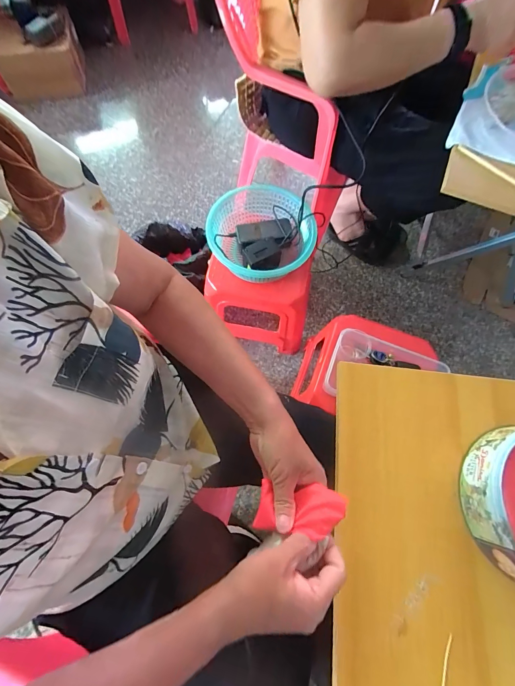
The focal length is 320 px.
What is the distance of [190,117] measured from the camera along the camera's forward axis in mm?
1396

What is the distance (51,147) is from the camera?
21.4 cm

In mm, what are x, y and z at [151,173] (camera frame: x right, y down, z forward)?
(-418, -667, 1251)

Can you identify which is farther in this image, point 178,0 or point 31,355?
point 178,0

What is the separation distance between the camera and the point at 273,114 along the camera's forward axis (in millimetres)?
789

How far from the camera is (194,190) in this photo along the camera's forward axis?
1.226 meters

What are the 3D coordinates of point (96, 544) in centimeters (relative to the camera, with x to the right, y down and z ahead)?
(-14.8, 18.5, 29.2)

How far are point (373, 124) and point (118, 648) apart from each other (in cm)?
89.9

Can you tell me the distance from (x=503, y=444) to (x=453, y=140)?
1.982 feet

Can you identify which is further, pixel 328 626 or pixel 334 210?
pixel 334 210

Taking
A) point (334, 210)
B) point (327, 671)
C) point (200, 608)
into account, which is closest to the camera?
point (200, 608)

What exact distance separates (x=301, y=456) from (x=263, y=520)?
0.246ft

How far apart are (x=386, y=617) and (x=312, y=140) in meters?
0.904

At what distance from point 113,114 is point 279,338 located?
1.321m

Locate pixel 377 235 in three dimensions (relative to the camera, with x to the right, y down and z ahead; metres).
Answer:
(0.421, -0.377, 1.120)

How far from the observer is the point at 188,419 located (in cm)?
43.6

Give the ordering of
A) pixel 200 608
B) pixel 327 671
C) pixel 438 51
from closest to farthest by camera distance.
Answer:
1. pixel 200 608
2. pixel 327 671
3. pixel 438 51

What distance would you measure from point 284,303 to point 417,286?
602mm

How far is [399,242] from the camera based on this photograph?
1139 mm

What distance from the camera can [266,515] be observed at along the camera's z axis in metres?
0.329

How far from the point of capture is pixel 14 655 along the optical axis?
1.175ft

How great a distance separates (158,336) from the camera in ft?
1.296

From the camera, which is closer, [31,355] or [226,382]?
[31,355]
